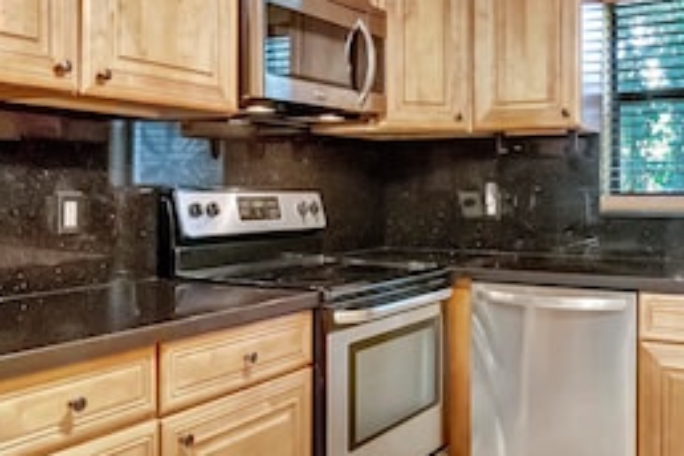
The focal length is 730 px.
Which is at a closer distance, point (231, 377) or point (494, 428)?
point (231, 377)

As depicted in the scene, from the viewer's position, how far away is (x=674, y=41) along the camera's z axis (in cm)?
277

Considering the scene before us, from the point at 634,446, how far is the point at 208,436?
1404 mm

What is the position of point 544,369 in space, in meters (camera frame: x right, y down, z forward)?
(0.71, 0.49, 2.48)

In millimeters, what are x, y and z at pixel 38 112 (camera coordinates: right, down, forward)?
(-800, -319, 2124)

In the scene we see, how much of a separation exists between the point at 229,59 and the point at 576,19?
135 centimetres

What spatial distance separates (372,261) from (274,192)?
1.51ft

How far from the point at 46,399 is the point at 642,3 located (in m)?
2.55

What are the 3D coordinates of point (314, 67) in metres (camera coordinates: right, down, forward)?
(-0.07, -0.52, 2.39)

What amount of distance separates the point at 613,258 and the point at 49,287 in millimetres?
1982

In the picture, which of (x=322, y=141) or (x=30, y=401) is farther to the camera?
(x=322, y=141)

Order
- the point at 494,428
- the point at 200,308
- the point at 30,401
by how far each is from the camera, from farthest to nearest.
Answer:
1. the point at 494,428
2. the point at 200,308
3. the point at 30,401

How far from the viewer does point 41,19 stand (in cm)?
176

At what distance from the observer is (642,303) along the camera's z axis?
230cm

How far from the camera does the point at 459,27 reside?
9.28 feet

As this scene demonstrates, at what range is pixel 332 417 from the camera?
214 cm

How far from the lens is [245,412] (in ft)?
6.27

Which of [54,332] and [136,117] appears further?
[136,117]

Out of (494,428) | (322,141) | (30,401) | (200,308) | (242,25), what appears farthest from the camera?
(322,141)

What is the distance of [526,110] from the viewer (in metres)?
2.79

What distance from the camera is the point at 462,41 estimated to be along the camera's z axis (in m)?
2.84

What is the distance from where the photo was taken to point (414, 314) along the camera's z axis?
246 centimetres

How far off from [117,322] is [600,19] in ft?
7.26
